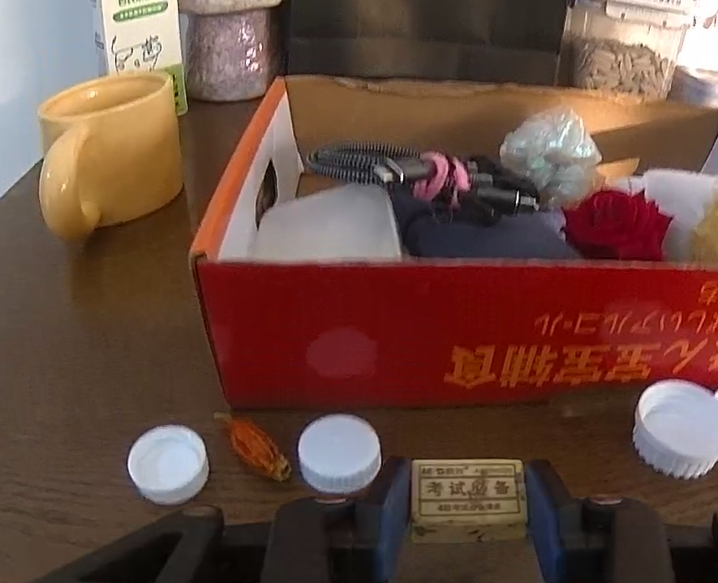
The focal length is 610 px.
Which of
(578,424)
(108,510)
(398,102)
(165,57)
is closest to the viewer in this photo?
(108,510)

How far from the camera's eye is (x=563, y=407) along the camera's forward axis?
0.764ft

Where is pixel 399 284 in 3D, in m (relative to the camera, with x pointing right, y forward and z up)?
(0.013, 0.198, 0.002)

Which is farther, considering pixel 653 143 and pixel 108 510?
pixel 653 143

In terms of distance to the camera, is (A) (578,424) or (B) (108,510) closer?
(B) (108,510)

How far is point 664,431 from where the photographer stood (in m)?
0.201

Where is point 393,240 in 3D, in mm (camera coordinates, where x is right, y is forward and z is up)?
(13, 243, 21)

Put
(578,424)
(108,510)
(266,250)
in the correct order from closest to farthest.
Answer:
1. (108,510)
2. (578,424)
3. (266,250)

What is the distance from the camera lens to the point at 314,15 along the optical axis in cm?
52.7

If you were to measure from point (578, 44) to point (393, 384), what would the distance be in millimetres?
447

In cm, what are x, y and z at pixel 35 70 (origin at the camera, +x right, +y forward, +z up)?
(-43.2, 67.1, 28.5)

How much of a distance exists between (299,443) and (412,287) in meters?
0.069

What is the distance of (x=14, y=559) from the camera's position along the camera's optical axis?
0.179 m

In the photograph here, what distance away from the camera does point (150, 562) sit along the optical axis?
0.085 meters

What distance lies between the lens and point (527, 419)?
0.229 meters

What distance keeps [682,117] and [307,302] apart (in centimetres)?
33.6

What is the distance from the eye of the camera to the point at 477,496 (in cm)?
12.6

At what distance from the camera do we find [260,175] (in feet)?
0.967

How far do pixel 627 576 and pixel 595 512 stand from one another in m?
0.025

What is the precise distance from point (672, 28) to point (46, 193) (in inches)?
20.89

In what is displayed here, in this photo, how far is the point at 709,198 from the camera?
0.254 metres

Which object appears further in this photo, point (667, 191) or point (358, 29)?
point (358, 29)

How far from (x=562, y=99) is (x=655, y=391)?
23.9 centimetres
